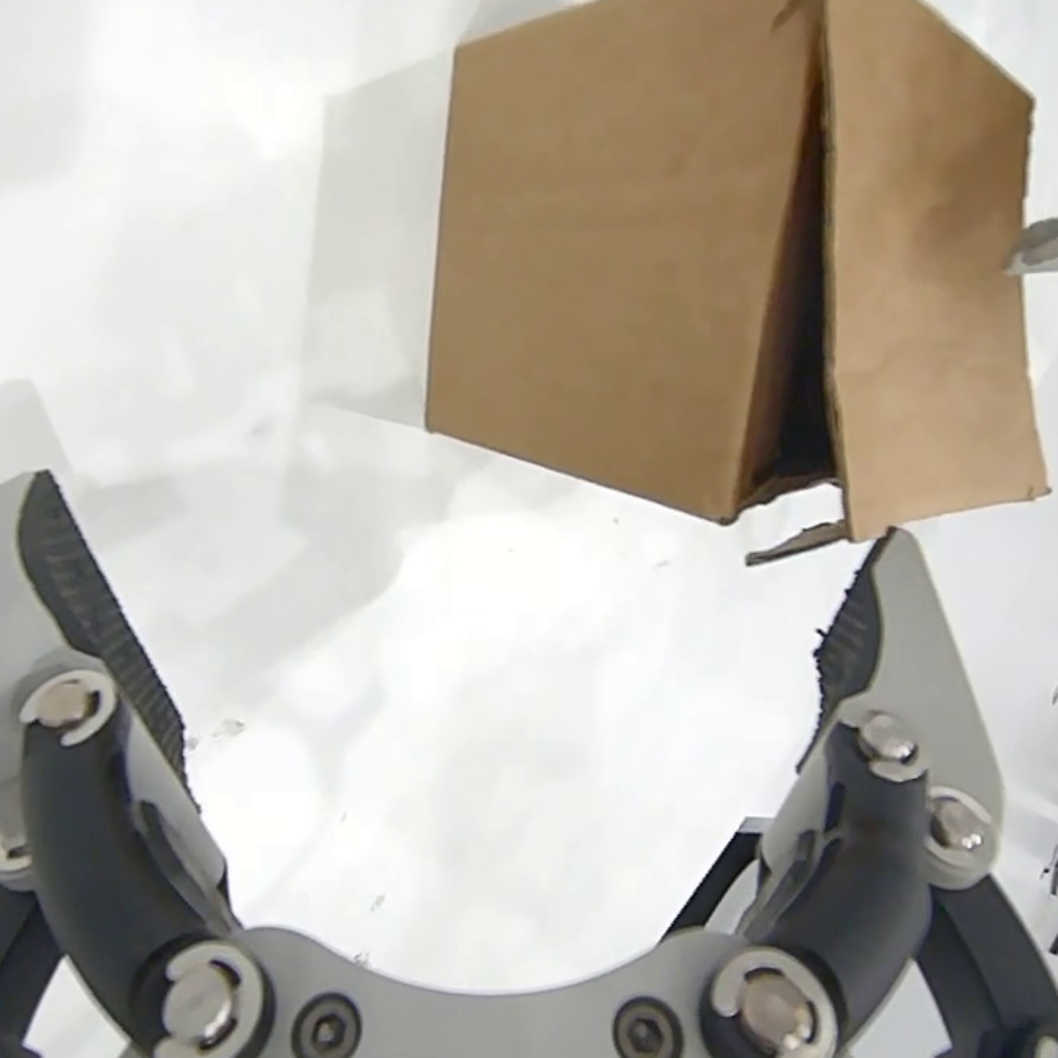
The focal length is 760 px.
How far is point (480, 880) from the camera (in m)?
0.230
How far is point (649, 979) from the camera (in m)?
0.061
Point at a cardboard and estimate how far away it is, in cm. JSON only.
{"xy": [733, 201], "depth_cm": 10.9}
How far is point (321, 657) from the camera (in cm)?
17.1
